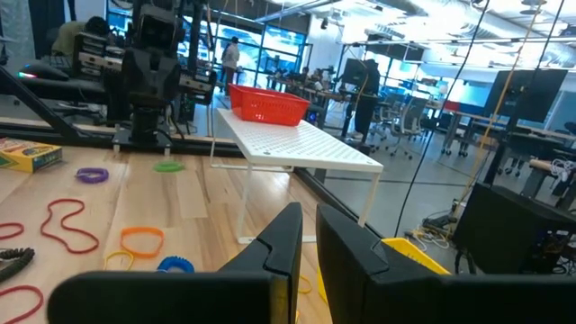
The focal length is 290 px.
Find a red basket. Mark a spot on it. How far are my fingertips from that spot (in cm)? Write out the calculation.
Where the fingertips would meet: at (313, 214), depth ≈ 10.9 cm
Red basket: at (265, 106), depth ≈ 59.0 cm
Ahead = object depth - fingertip depth = 59.0 - 10.9 = 48.1 cm
Right of the fingertips ≈ -5.2 cm
Down from the fingertips ≈ -13.5 cm
Distance = √(ahead² + right² + down²) = √(48.1² + (-5.2)² + (-13.5)²) = 50.2 cm
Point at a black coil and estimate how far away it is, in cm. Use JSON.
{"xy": [19, 256], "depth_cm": 30.7}
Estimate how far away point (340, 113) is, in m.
3.882
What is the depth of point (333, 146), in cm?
52.0
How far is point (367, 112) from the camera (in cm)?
356.9
